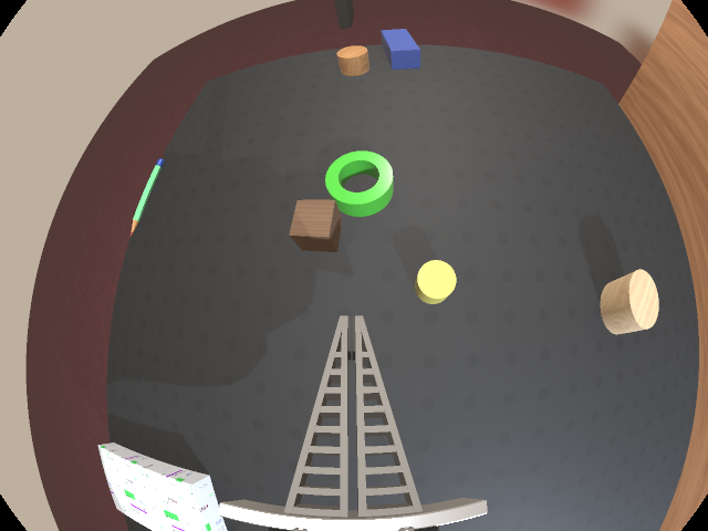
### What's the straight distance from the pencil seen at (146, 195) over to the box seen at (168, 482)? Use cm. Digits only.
32.4

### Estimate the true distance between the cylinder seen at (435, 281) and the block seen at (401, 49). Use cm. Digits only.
28.1

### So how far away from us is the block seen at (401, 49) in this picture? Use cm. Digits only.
23.6

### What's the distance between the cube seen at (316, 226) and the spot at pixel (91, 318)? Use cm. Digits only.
214.8

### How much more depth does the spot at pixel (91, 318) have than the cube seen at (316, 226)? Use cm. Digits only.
100.0

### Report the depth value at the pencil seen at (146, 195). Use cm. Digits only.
25.6

